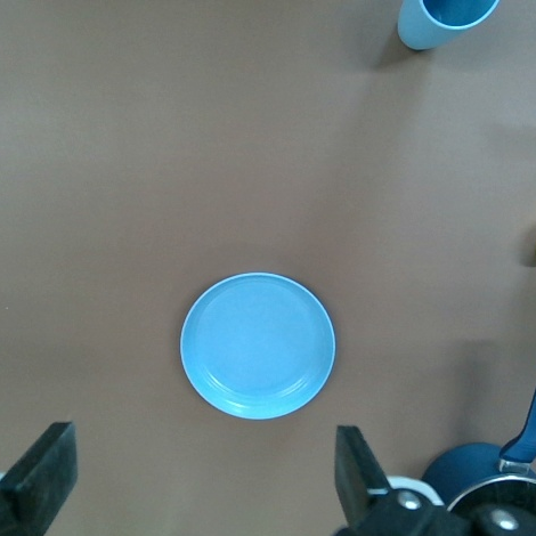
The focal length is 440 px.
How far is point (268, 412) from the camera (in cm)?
59.1
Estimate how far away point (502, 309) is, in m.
0.57
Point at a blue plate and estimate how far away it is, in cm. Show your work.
Location: (257, 339)
Opposite edges: (204, 293), (310, 399)
Span in pixels = √((310 - 204)² + (399 - 293)²) = 150 px
Physical span ≈ 19.9 cm
Depth = focal length × physical span / span in pixels = 440 × 19.9 / 150 = 58.4 cm
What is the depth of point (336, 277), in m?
0.57
